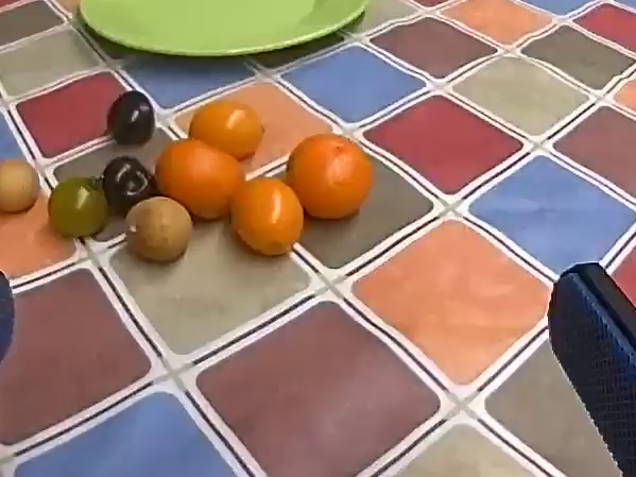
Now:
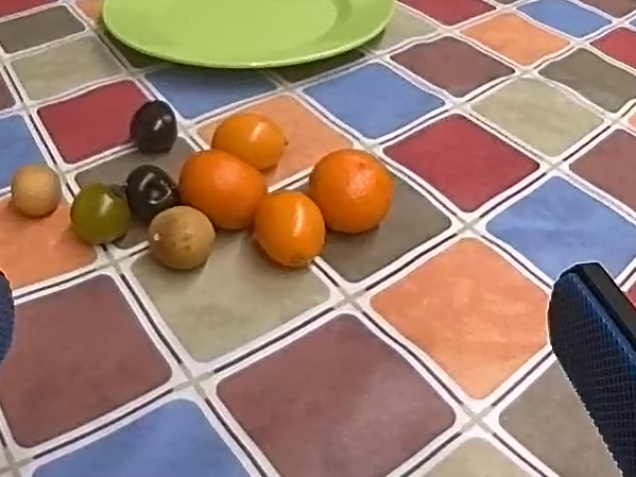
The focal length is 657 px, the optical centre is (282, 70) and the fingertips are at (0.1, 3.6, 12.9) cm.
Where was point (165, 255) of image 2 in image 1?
[143, 247]
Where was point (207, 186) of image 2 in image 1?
[183, 175]
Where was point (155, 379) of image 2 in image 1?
[135, 372]
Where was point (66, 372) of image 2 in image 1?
[46, 367]
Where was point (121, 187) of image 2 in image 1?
[98, 179]
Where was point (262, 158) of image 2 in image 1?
[240, 146]
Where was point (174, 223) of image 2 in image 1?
[151, 214]
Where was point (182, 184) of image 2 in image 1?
[158, 174]
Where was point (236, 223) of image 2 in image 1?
[213, 212]
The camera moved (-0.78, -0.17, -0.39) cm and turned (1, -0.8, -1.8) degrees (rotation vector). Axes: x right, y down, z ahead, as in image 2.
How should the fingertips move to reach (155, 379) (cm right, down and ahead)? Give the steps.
Match in image 1: (135, 372)
Lens distortion: too large to triangulate
Depth by eye ~ 22.8 cm
Right of the camera ~ -4.8 cm
Down from the camera ~ 11.8 cm
From the fingertips = (right, down, depth) - fingertips = (-4.8, 11.8, 22.8) - (0.1, 3.6, 12.9) = (-4.9, 8.2, 9.9) cm
Between the fingers? no
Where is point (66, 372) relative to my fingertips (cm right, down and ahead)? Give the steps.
Match in image 1: (46, 367)
Lens distortion: too large to triangulate
Depth by eye ~ 22.8 cm
Right of the camera ~ -8.5 cm
Down from the camera ~ 11.8 cm
From the fingertips = (right, down, depth) - fingertips = (-8.5, 11.8, 22.8) - (0.1, 3.6, 12.9) = (-8.6, 8.2, 9.9) cm
Between the fingers? no
